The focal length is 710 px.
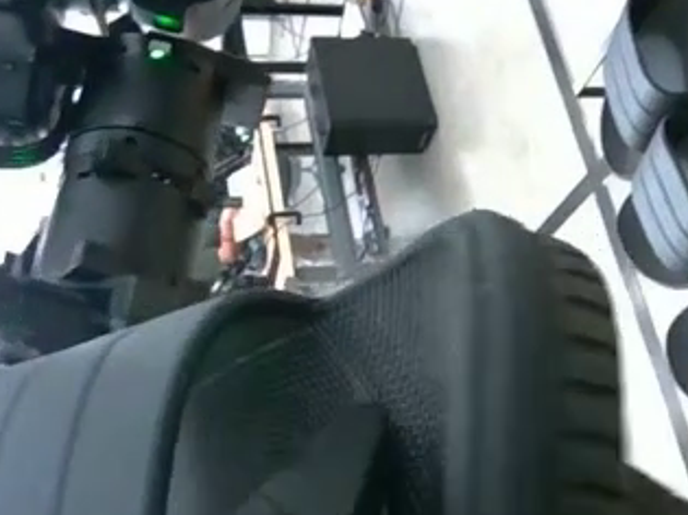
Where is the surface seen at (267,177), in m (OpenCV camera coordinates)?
(-0.396, -0.415, 3.840)

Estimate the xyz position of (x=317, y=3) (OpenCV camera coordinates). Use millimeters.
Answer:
(-164, -1697, 4920)

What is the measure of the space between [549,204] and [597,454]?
8.948 feet

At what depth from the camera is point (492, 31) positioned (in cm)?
308.2

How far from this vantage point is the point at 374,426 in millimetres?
93

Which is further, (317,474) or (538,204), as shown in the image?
(538,204)

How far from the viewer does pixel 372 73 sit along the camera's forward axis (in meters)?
3.776

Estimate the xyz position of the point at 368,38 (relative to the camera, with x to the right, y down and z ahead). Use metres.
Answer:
(0.137, -1.167, 3.893)

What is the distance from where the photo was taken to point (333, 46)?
12.551 ft

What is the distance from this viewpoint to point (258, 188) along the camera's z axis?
3872 mm

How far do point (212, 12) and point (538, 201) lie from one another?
2596mm

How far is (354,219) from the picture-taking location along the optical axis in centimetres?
402.4

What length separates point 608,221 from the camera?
2328mm

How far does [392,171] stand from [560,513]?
4.394 meters

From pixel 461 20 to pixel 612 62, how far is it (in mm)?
3040

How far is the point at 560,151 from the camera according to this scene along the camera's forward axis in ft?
8.540

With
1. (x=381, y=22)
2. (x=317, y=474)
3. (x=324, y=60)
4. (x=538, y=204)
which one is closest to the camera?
(x=317, y=474)

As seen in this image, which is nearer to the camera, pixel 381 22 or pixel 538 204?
pixel 538 204

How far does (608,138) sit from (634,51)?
0.114m

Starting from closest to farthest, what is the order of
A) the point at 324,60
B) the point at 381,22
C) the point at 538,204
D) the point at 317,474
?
the point at 317,474 → the point at 538,204 → the point at 324,60 → the point at 381,22

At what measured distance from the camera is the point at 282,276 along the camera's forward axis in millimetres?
3604

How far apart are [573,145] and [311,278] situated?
1.644 metres
